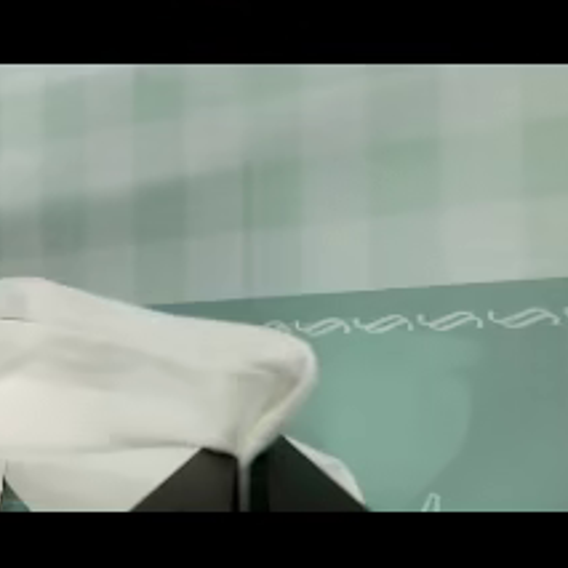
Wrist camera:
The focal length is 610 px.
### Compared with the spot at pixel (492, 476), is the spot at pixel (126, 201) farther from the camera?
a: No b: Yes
b

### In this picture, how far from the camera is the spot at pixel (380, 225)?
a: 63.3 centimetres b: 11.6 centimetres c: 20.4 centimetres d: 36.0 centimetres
d

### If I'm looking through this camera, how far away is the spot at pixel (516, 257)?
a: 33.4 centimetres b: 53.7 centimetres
a

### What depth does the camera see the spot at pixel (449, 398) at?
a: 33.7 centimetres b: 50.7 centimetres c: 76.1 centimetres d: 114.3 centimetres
a

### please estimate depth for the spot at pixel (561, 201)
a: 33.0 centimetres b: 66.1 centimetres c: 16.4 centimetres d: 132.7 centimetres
a

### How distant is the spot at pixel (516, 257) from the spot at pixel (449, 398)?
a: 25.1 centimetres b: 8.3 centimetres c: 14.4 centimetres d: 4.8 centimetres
b

